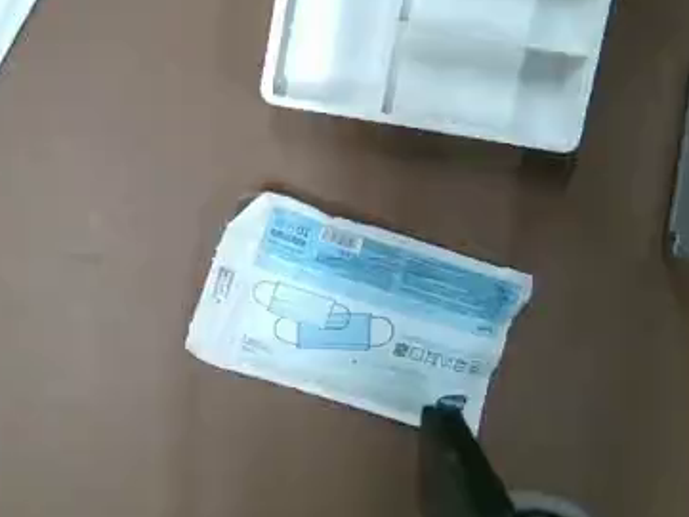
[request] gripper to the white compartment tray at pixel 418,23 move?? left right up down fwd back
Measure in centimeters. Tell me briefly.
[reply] The fingertips need to go 13.0 cm right, 11.3 cm up and 41.5 cm forward.
